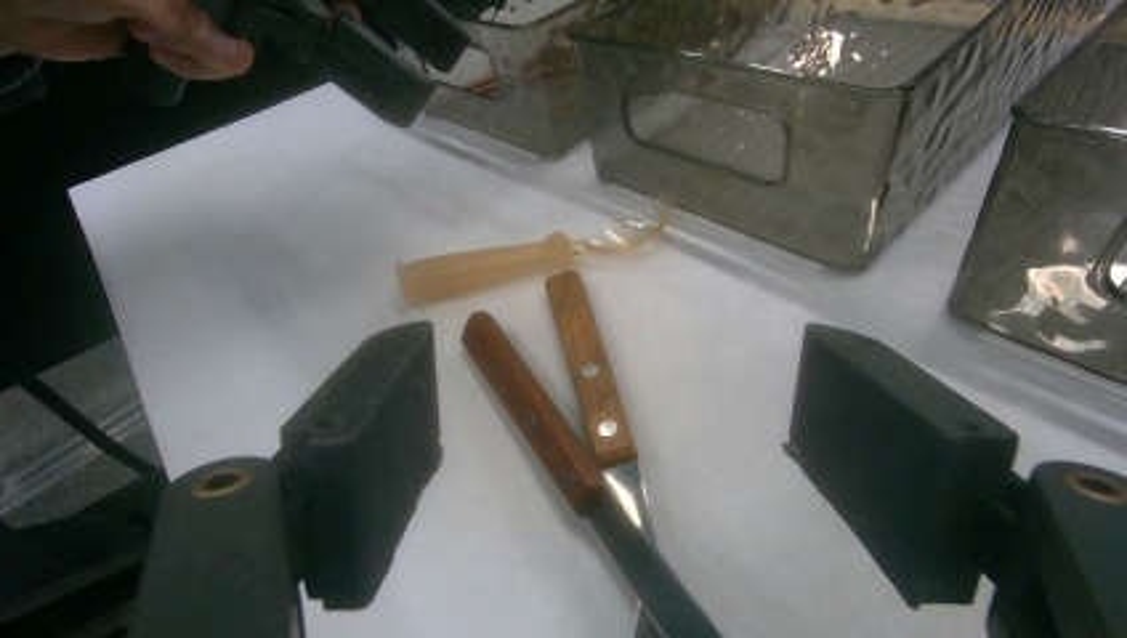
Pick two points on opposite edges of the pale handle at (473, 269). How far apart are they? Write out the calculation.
Physical size ≈ 8.0 cm
Opposite edges: (400, 286), (571, 248)
Size in pixels = √((571 - 400)² + (286 - 248)²) = 175 px
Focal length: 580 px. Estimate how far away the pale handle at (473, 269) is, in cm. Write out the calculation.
Depth = focal length · physical size / size in pixels = 580 · 8.0 / 175 = 26.5 cm
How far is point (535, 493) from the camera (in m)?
0.186
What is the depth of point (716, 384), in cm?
20.5
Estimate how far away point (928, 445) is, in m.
0.070
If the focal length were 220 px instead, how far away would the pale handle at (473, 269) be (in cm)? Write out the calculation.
Depth = focal length · physical size / size in pixels = 220 · 8.0 / 175 = 10.1 cm
